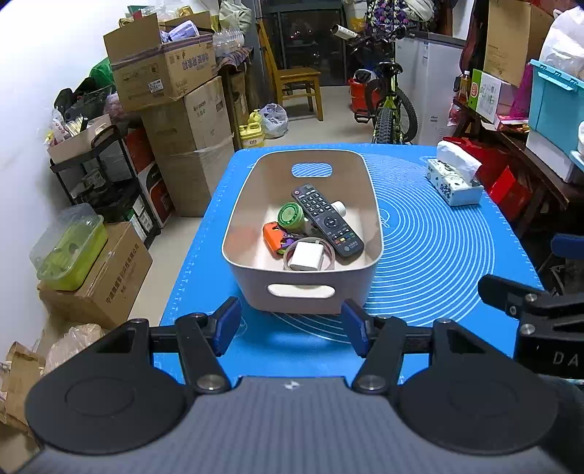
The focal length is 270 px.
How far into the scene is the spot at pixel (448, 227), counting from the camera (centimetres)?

49.1 centimetres

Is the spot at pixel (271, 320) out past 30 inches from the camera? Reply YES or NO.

NO

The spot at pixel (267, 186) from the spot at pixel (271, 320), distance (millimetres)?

278 millimetres

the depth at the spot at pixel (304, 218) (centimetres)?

49.1 centimetres

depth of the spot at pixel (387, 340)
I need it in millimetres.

80 millimetres

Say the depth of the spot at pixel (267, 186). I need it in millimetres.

548 millimetres

